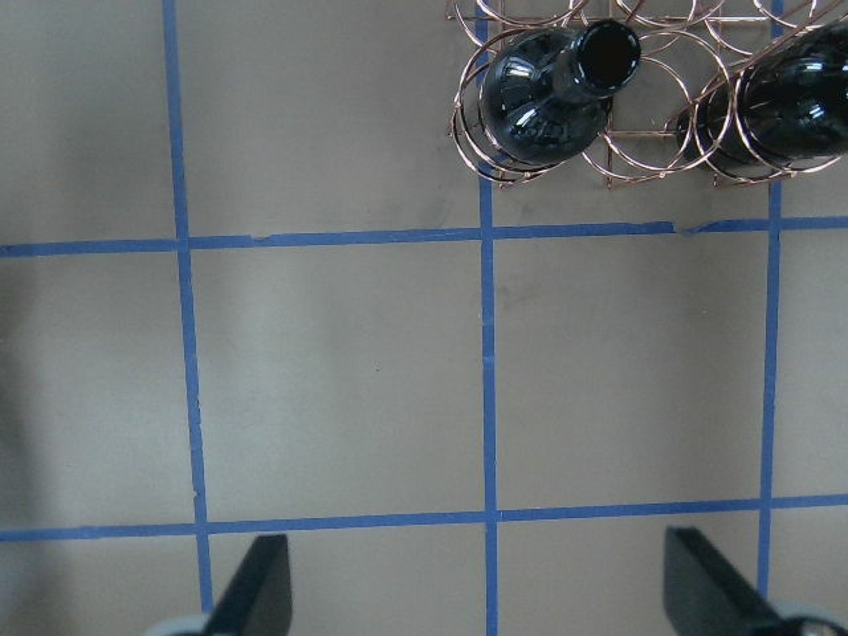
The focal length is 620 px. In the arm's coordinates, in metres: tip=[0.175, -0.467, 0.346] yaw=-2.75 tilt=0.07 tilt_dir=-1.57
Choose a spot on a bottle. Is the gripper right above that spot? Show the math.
Bottle: pixel (551, 82)
Spot straight below the gripper: (431, 369)
Gap right in the picture ≈ 0.055 m
Gap up in the picture ≈ 0.163 m
Picture right, in the arm's axes = (cos(yaw), sin(yaw)) = (cos(-2.75), sin(-2.75)) = (-0.924, -0.382)
Picture up, in the arm's axes = (-sin(yaw), cos(yaw)) = (0.382, -0.924)
Move = gap right × picture right + gap up × picture up = 0.055 × (-0.924, -0.382) + 0.163 × (0.382, -0.924) = (0.011, -0.172) m
Goal = tip + move = (0.175, -0.467) + (0.011, -0.172) = (0.186, -0.639) m
Distance to move = √(0.011² + (-0.172)²) = 0.172 m
Lined up (within 0.02 m)? 0.172 ≥ 0.02, so no
